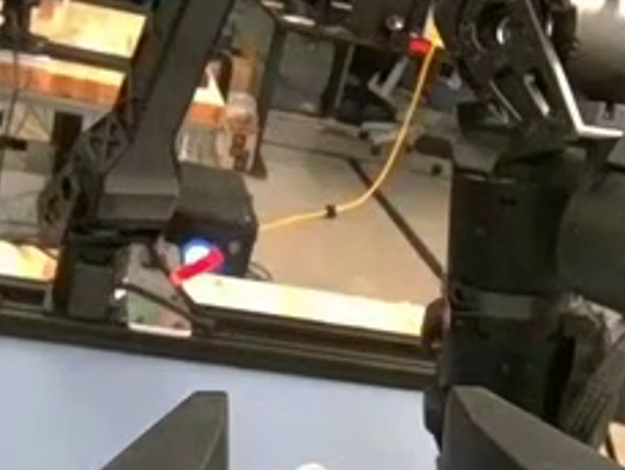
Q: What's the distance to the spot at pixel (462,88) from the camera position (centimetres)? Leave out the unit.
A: 35.7
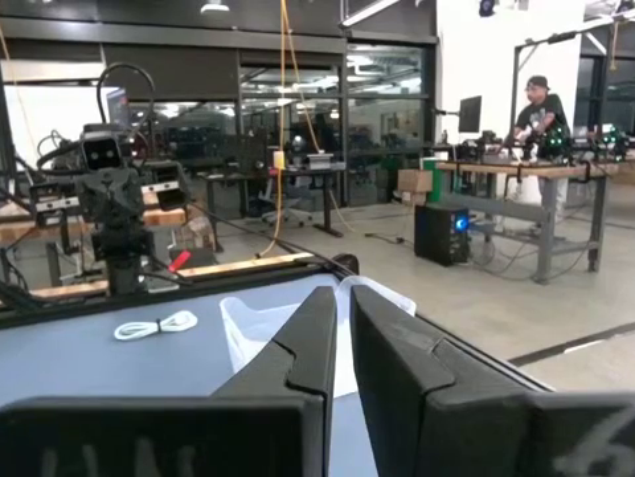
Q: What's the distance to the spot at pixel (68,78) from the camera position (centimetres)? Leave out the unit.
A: 415.0
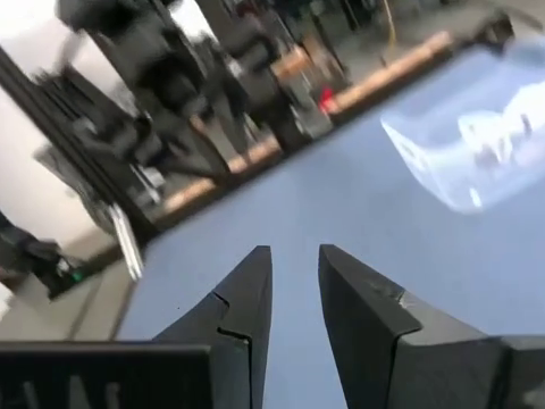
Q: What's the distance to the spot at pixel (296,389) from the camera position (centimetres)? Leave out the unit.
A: 26.6
